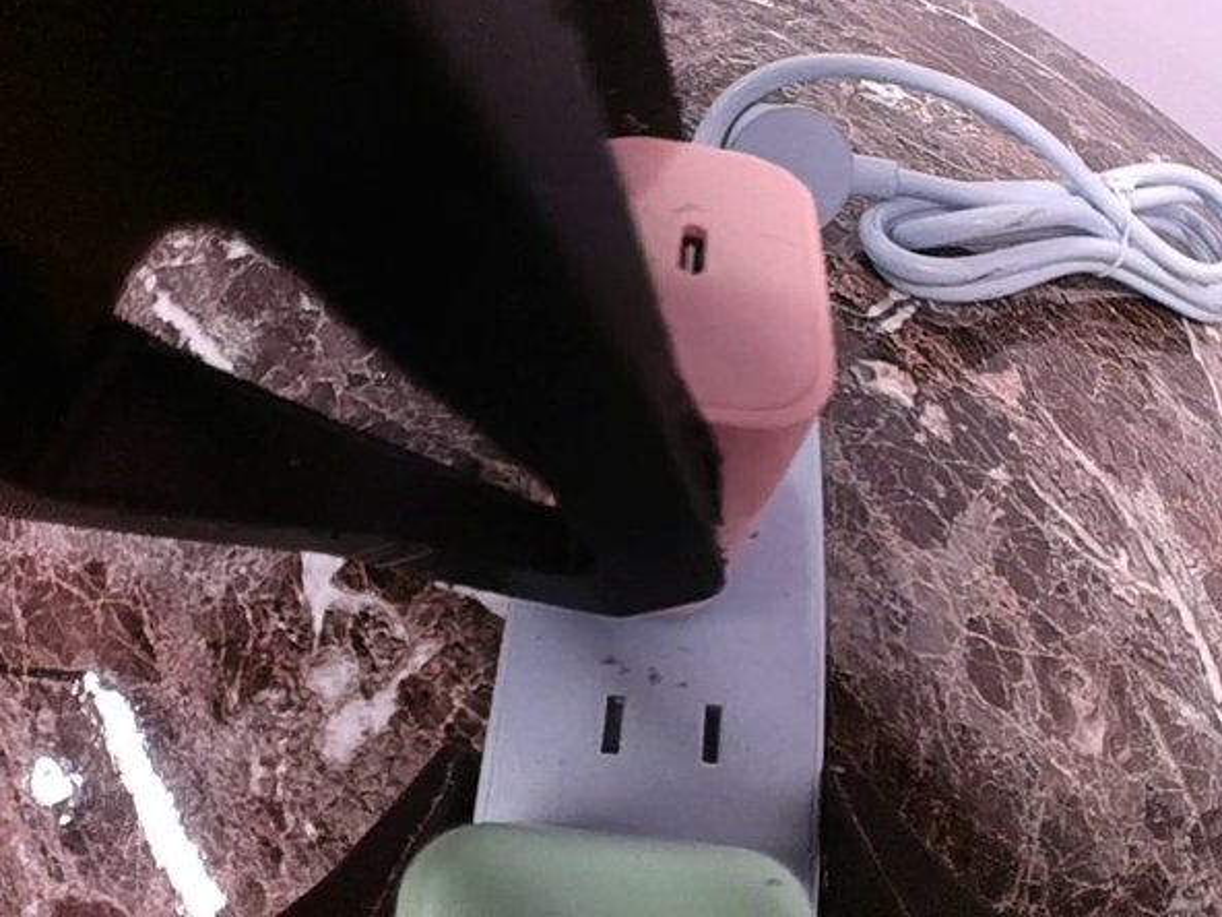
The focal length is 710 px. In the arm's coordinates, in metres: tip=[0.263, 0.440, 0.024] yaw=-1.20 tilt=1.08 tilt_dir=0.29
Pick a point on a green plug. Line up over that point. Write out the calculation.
Green plug: at (599, 880)
Where the gripper would land: (644, 782)
Gap right in the picture ≈ -0.009 m
Gap up in the picture ≈ -0.014 m
Picture right, in the arm's axes = (cos(yaw), sin(yaw)) = (cos(-1.20), sin(-1.20)) = (0.362, -0.932)
Picture up, in the arm's axes = (-sin(yaw), cos(yaw)) = (0.932, 0.362)
Move = gap right × picture right + gap up × picture up = -0.009 × (0.362, -0.932) + (-0.014) × (0.932, 0.362) = (-0.016, 0.003) m
Goal = tip + move = (0.263, 0.440) + (-0.016, 0.003) = (0.247, 0.443) m
Distance to move = √((-0.016)² + 0.003²) = 0.016 m
Lined up before the move (within 0.02 m)? 0.016 < 0.02, so yes
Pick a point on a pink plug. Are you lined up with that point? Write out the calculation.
Pink plug: at (746, 296)
Where the gripper would land: (644, 782)
Gap right in the picture ≈ 0.001 m
Gap up in the picture ≈ 0.035 m
Picture right, in the arm's axes = (cos(yaw), sin(yaw)) = (cos(-1.20), sin(-1.20)) = (0.362, -0.932)
Picture up, in the arm's axes = (-sin(yaw), cos(yaw)) = (0.932, 0.362)
Move = gap right × picture right + gap up × picture up = 0.001 × (0.362, -0.932) + 0.035 × (0.932, 0.362) = (0.033, 0.012) m
Goal = tip + move = (0.263, 0.440) + (0.033, 0.012) = (0.296, 0.452) m
Distance to move = √(0.033² + 0.012²) = 0.035 m
Lined up (within 0.02 m)? 0.035 ≥ 0.02, so no
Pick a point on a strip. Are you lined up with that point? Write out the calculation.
Strip: at (661, 682)
Where the gripper would land: (644, 782)
Gap right in the picture ≈ 0.000 m
Gap up in the picture ≈ 0.012 m
Picture right, in the arm's axes = (cos(yaw), sin(yaw)) = (cos(-1.20), sin(-1.20)) = (0.362, -0.932)
Picture up, in the arm's axes = (-sin(yaw), cos(yaw)) = (0.932, 0.362)
Move = gap right × picture right + gap up × picture up = 0.000 × (0.362, -0.932) + 0.012 × (0.932, 0.362) = (0.011, 0.004) m
Goal = tip + move = (0.263, 0.440) + (0.011, 0.004) = (0.274, 0.444) m
Distance to move = √(0.011² + 0.004²) = 0.012 m
Lined up (within 0.02 m)? 0.012 < 0.02, so yes
